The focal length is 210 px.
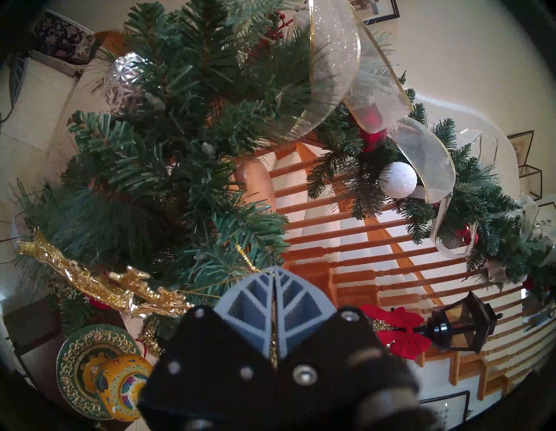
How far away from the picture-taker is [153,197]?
192 mm

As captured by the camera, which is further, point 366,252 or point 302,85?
point 366,252

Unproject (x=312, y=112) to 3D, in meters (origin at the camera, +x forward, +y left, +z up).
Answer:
(0.230, -0.043, 0.113)

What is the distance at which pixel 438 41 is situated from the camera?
3.480 feet

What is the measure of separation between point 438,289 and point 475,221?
0.65 meters

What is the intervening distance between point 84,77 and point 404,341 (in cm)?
202.3

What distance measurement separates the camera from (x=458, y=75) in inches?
46.13

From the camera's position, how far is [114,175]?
6.15 inches

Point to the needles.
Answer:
(180, 135)

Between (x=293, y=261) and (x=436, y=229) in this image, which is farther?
(x=293, y=261)

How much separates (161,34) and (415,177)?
0.42m

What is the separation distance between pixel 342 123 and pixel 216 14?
0.21 m

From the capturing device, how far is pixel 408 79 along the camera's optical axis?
50.86 inches

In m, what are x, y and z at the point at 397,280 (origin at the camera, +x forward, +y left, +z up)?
(0.934, -0.578, -0.317)

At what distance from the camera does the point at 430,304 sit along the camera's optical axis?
890 mm

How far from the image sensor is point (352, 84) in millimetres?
216

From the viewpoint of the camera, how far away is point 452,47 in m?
1.05

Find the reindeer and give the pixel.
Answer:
(99, 286)

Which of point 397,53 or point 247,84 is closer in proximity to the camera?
point 247,84
